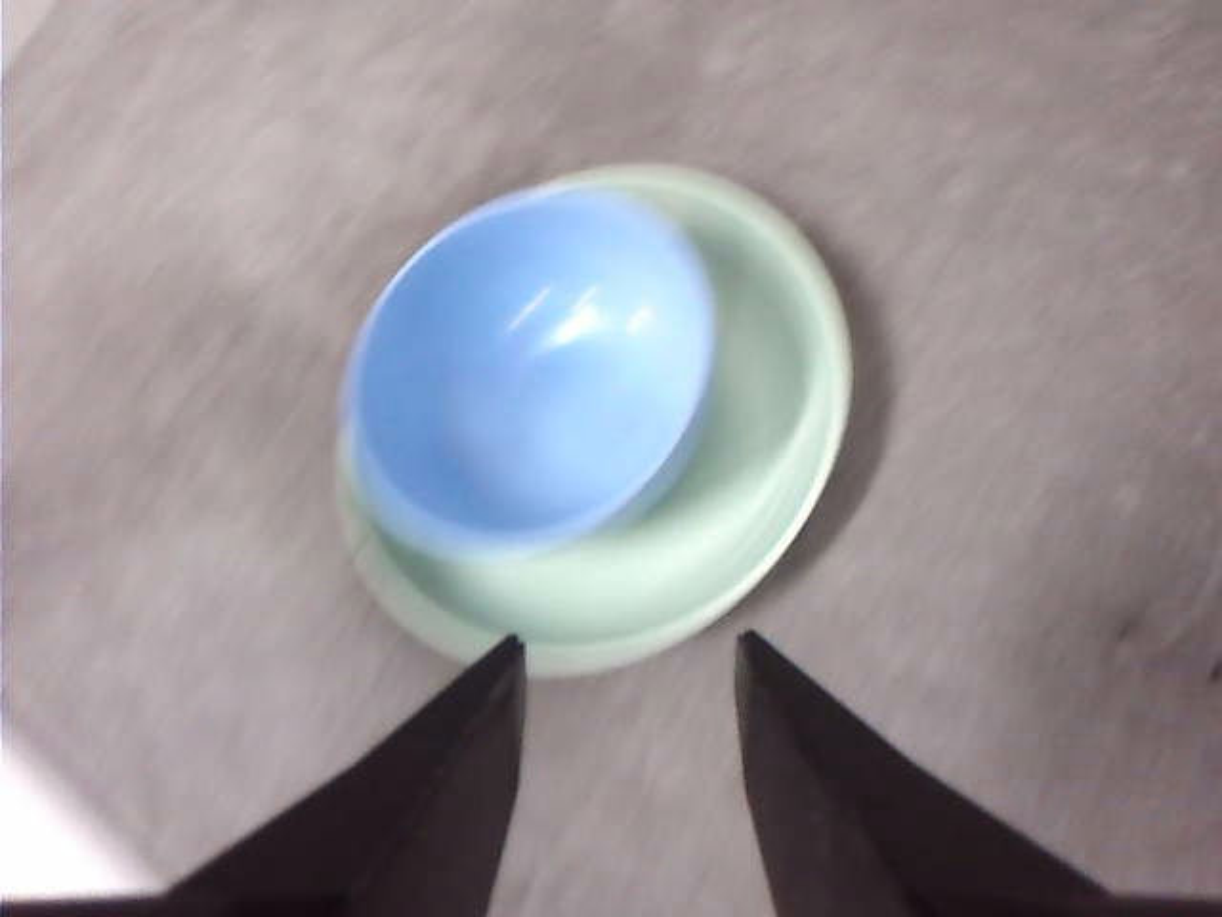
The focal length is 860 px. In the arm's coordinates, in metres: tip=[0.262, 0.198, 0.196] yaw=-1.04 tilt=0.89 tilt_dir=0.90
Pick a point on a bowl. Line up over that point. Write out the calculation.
Bowl: at (526, 373)
Spot straight below the gripper: (849, 770)
Error right in the picture ≈ -0.106 m
Error up in the picture ≈ 0.148 m
Picture right, in the arm's axes = (cos(yaw), sin(yaw)) = (cos(-1.04), sin(-1.04)) = (0.506, -0.862)
Picture up, in the arm's axes = (-sin(yaw), cos(yaw)) = (0.862, 0.506)
Move = error right × picture right + error up × picture up = -0.106 × (0.506, -0.862) + 0.148 × (0.862, 0.506) = (0.074, 0.166) m
Goal = tip + move = (0.262, 0.198) + (0.074, 0.166) = (0.336, 0.364) m
Length of the move = √(0.074² + 0.166²) = 0.182 m
Lined up to begin with (within 0.02 m)? 0.182 ≥ 0.02, so no
